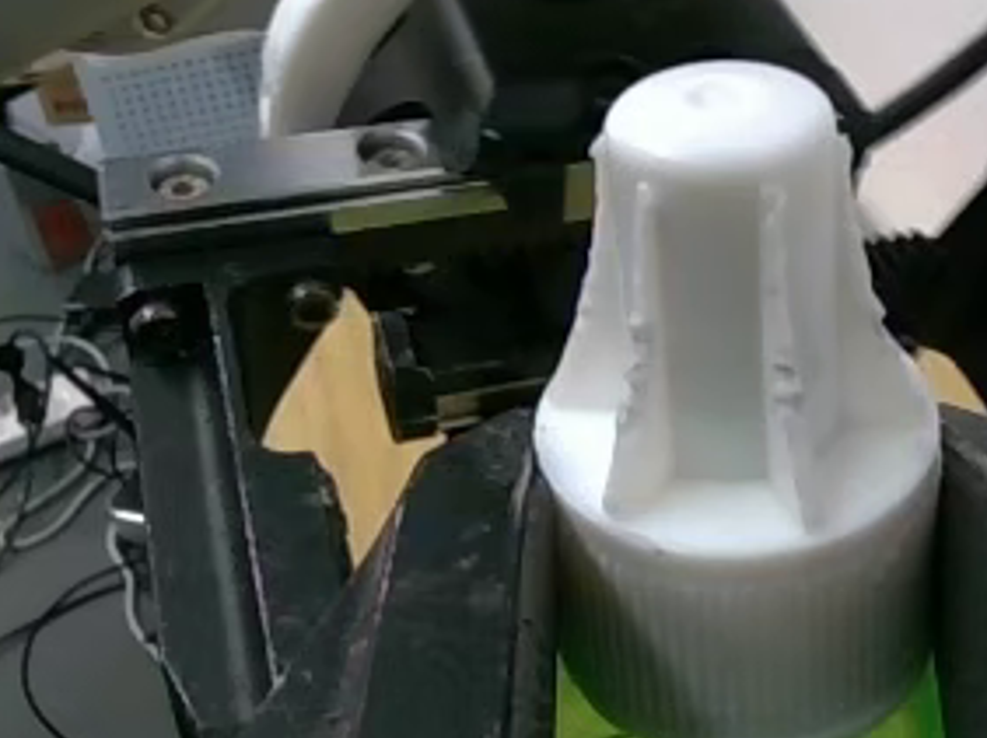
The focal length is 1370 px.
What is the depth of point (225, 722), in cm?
9.9
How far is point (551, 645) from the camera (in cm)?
7.7
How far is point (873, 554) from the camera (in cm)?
8.2
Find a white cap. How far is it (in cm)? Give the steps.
Pixel: (733, 431)
Endpoints: (540, 412), (932, 412)
Apparent size = 932 - 540 = 392 px
True size ≈ 2.5 cm
Depth = focal length * true size / apparent size = 1370 * 2.5 / 392 = 8.7 cm
